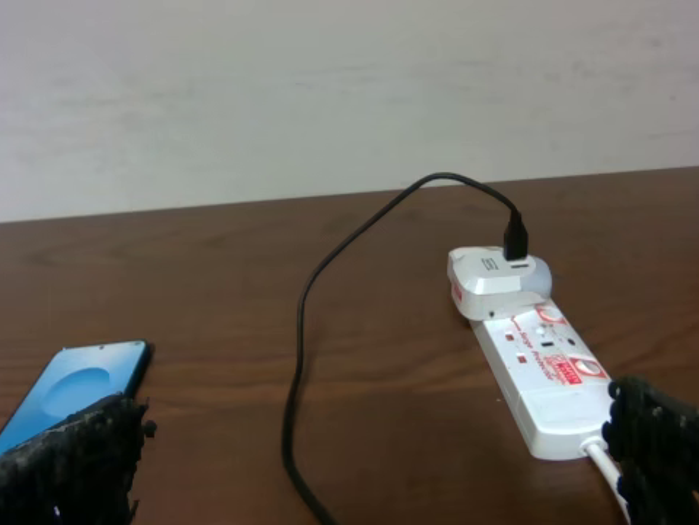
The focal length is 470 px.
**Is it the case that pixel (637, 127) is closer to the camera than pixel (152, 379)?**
no

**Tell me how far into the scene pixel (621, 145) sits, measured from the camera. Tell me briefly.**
The distance from the camera to pixel (621, 145) is 59.2 cm.

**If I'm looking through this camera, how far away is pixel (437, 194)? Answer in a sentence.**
As far as I can tell, pixel (437, 194) is 58.5 cm from the camera.

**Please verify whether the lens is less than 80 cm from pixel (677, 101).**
yes

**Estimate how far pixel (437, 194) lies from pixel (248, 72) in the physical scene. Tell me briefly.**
As the crow flies, pixel (248, 72) to pixel (437, 194) is 26.4 cm.

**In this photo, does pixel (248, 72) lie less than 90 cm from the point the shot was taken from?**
yes

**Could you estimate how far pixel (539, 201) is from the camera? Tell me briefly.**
Pixel (539, 201) sits 54.8 cm from the camera.

